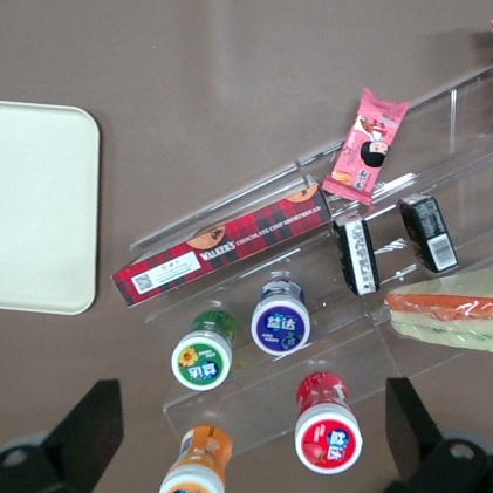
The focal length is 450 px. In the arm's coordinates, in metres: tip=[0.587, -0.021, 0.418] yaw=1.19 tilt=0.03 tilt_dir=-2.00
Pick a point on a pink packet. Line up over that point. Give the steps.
Pink packet: pixel (353, 179)
Spot straight below the gripper: (289, 240)
Offset right in the image ≈ 0.071 m
Offset up in the image ≈ 0.061 m
Image right, in the arm's axes = (cos(yaw), sin(yaw)) = (cos(1.19), sin(1.19)) = (0.372, 0.928)
Image up, in the arm's axes = (-sin(yaw), cos(yaw)) = (-0.928, 0.372)
Move = offset right * image right + offset up * image up = 0.071 * (0.372, 0.928) + 0.061 * (-0.928, 0.372) = (-0.030, 0.089) m
Goal = tip + move = (0.587, -0.021) + (-0.030, 0.089) = (0.557, 0.068) m
Distance to move = sqrt((-0.030)^2 + 0.089^2) = 0.094 m
Already lined up (within 0.02 m)? 0.094 >= 0.02, so no
